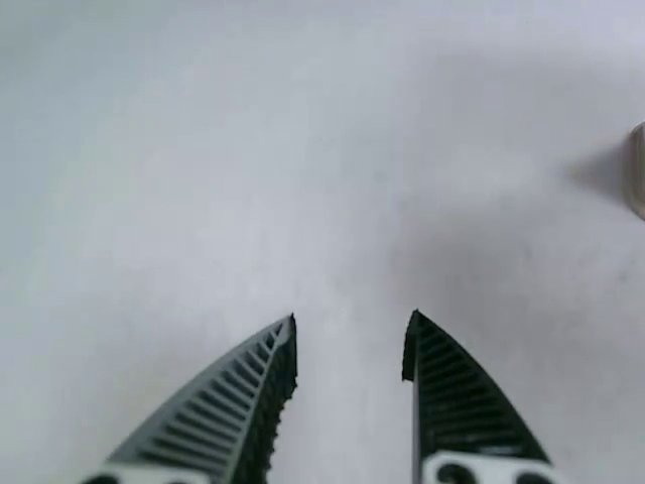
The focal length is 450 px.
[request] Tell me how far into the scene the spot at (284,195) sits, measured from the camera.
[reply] 26.6 cm.
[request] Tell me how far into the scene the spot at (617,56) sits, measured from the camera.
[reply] 28.7 cm.
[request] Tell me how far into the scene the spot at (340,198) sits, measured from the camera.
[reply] 25.8 cm.
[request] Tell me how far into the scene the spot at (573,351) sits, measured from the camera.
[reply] 19.2 cm.
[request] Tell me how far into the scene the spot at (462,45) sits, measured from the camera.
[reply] 31.8 cm.
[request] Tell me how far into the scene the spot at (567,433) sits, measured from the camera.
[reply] 17.6 cm.
